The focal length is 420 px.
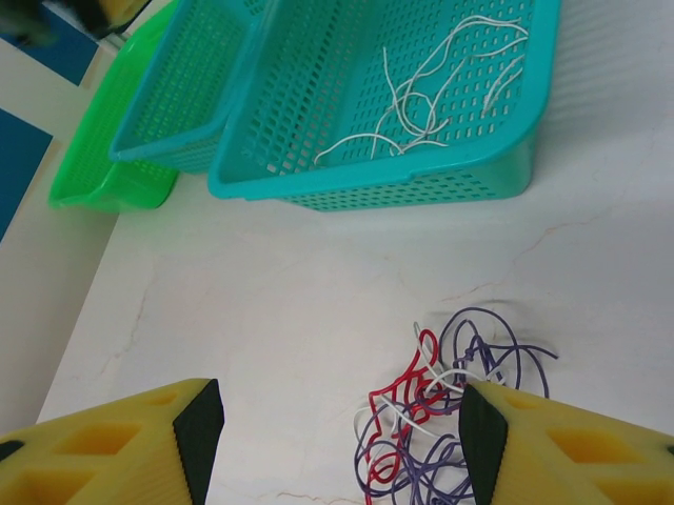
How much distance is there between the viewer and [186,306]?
1.579 ft

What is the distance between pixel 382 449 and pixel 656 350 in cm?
16.7

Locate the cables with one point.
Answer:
(448, 421)

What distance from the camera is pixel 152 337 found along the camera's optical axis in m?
0.503

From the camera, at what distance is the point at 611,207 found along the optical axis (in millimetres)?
244

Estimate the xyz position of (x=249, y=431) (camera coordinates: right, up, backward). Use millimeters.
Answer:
(-73, -153, -350)

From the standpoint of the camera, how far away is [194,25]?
0.605m

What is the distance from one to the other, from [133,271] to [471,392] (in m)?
0.612

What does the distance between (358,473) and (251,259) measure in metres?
0.241

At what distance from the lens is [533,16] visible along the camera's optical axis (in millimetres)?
199

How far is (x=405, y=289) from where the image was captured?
12.19 inches

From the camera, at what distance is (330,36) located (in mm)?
430

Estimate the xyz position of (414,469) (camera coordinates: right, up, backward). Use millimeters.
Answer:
(49, -134, -253)

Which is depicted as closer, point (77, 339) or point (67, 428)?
point (67, 428)

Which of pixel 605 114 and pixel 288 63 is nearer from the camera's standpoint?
pixel 605 114

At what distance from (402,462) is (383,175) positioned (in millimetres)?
179

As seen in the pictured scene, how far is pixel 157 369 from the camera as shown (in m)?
0.470

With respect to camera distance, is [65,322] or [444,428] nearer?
[444,428]
